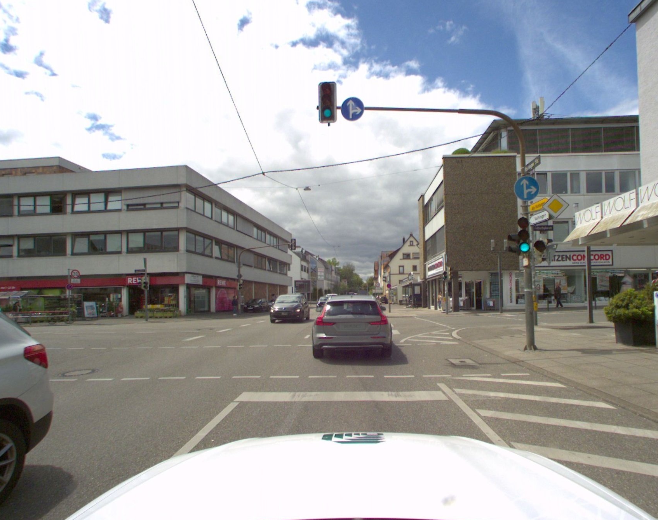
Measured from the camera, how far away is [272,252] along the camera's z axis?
53.8 m

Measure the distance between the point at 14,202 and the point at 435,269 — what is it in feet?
123

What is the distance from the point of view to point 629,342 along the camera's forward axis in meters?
8.15

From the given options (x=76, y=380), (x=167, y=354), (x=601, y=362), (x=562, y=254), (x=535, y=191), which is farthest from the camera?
(x=562, y=254)

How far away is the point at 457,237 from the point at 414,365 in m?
20.2

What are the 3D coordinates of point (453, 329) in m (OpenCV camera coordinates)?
(4.66, 2.58, 13.71)

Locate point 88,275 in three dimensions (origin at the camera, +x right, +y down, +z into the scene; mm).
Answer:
(-20178, 1375, 32791)

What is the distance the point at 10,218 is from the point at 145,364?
35.5 metres

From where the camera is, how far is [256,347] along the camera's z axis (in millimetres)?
10908

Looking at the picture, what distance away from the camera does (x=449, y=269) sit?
24.1 metres

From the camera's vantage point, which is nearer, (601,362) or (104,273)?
(601,362)

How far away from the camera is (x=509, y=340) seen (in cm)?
1015

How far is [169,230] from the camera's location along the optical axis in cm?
3271

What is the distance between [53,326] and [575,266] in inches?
1153

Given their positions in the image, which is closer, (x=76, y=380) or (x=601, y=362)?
(x=76, y=380)

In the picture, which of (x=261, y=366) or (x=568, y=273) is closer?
(x=261, y=366)

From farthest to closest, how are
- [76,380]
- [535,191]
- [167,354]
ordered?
[167,354] > [535,191] > [76,380]

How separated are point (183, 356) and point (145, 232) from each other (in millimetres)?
26504

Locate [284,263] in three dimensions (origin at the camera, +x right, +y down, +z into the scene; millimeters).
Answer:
(-7019, 679, 61757)

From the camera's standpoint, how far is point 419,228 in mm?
37440

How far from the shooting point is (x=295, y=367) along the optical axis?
24.8 feet

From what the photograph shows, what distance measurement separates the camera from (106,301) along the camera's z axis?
123 feet

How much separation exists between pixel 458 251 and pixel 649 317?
1835 cm
